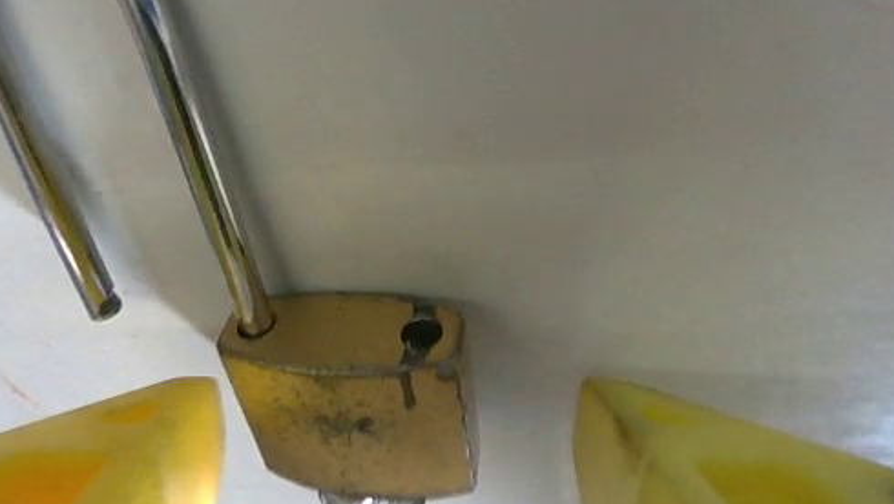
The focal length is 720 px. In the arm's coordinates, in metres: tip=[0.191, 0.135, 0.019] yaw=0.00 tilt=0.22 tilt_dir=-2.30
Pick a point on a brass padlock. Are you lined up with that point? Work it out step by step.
Brass padlock: at (351, 384)
Spot straight below the gripper: (400, 414)
Offset right in the picture ≈ -0.005 m
Offset up in the picture ≈ 0.012 m
Picture right, in the arm's axes = (cos(yaw), sin(yaw)) = (cos(0.00), sin(0.00)) = (1.000, 0.000)
Picture up, in the arm's axes = (-sin(yaw), cos(yaw)) = (0.000, 1.000)
Move = offset right × picture right + offset up × picture up = -0.005 × (1.000, 0.000) + 0.012 × (0.000, 1.000) = (-0.005, 0.012) m
Target = tip + move = (0.191, 0.135) + (-0.005, 0.012) = (0.186, 0.147) m
Distance to move = √((-0.005)² + 0.012²) = 0.013 m
Lined up (within 0.02 m)? 0.013 < 0.02, so yes
